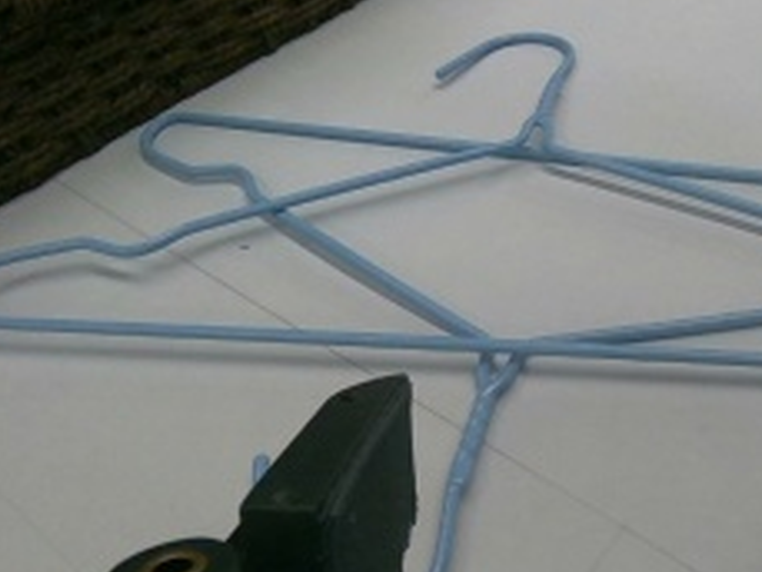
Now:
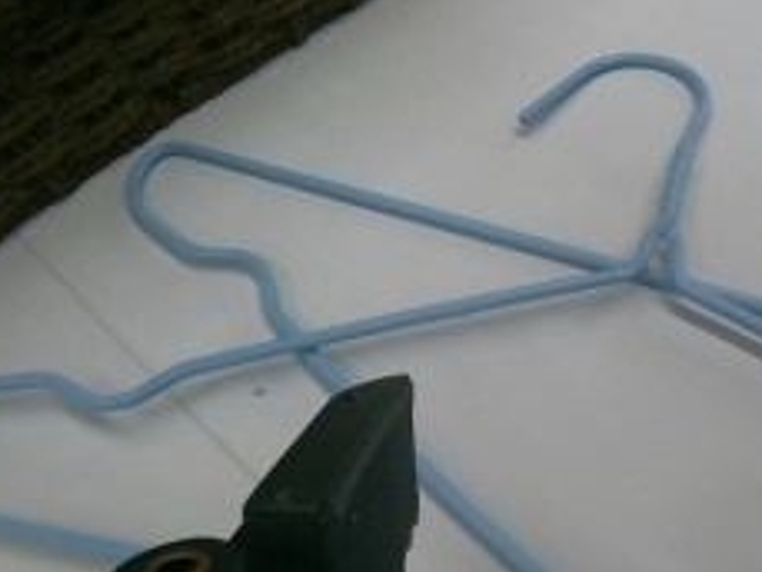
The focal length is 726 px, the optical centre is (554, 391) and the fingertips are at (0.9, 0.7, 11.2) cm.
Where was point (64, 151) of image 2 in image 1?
[95, 114]
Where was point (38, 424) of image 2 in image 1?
[75, 283]
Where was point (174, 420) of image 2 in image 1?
[181, 269]
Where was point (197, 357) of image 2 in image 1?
[192, 221]
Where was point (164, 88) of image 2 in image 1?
[169, 76]
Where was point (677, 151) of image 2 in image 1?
[551, 83]
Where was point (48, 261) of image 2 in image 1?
[79, 191]
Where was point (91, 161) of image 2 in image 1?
[113, 126]
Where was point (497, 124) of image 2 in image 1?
[422, 83]
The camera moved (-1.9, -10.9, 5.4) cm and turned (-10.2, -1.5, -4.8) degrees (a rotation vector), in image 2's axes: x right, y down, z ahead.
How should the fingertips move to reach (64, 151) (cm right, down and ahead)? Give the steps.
Same point in image 1: (95, 114)
Lens distortion: small
Without the rotation = (95, 114) rotated by (10.2, 1.5, 4.8) degrees = (111, -82)
Shift in y = -82 - 151 = -233 px
Pixels from centre = -82 - 391 = -473 px
Depth = (focal length * move down - pixels from centre * move ahead) / shift = (726 * (-10.9) - (-473) * 5.4) / (-233) = (-7913.4 - (-2554.2)) / (-233) = -5359.2 / (-233) = 23.0 cm
Right of the camera: about -15.7 cm
Down from the camera: about -7.7 cm
From the fingertips = (right, down, depth) - fingertips = (-15.7, -7.7, 23.0) - (0.9, 0.7, 11.2) = (-16.6, -8.4, 11.8) cm
Between the fingers? no
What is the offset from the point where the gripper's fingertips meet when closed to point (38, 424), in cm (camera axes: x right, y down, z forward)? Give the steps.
Same point in image 1: (75, 283)
Lens distortion: small
Without the rotation = (75, 283) rotated by (10.2, 1.5, 4.8) degrees = (96, 108)
Shift in y = 108 - 424 = -316 px
Pixels from centre = 108 - 391 = -283 px
Depth = (focal length * move down - pixels from centre * move ahead) / shift = (726 * (-10.9) - (-283) * 5.4) / (-316) = (-7913.4 - (-1528.2)) / (-316) = -6385.2 / (-316) = 20.2 cm
Right of the camera = (x - centre x) * depth / focal length = (38 - 554) * 20.2 / 726 = -14.4 cm
Down from the camera = (y - centre y) * depth / focal length = (424 - 391) * 20.2 / 726 = 0.9 cm
From the fingertips = (right, down, depth) - fingertips = (-14.4, 0.9, 20.2) - (0.9, 0.7, 11.2) = (-15.3, 0.2, 9.0) cm
Between the fingers? no
